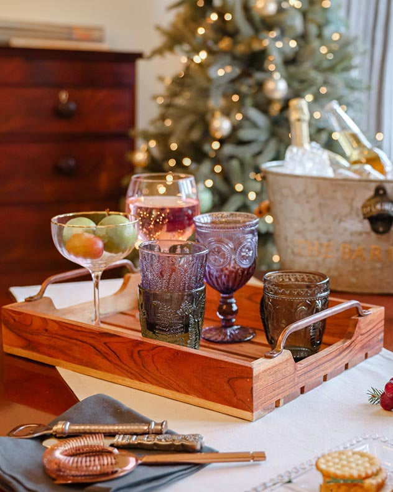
Query: What's the depth to the champagne bottle at pixel 302,144, in meters? Reply in plain English.
Result: The depth of the champagne bottle at pixel 302,144 is 1.75 m.
Query: What's the depth to the spot at pixel 217,419, in meters? Reply in plain English.
Result: The depth of the spot at pixel 217,419 is 1.19 m.
Query: What's the depth to the purple glass goblet, in meters? Reply in plain English.
Result: The depth of the purple glass goblet is 1.40 m.
